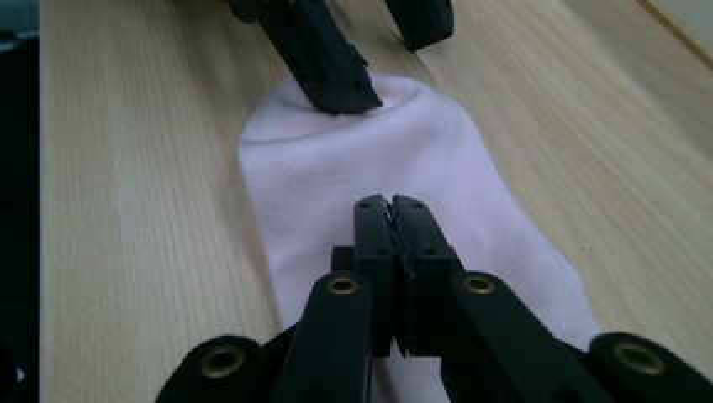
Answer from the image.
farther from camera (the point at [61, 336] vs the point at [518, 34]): point at [518, 34]
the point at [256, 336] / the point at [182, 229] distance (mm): 41
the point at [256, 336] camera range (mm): 100
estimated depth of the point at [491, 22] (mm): 174
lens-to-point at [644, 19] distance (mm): 184
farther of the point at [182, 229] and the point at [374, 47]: point at [374, 47]
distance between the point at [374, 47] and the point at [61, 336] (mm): 149
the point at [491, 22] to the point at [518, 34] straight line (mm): 14
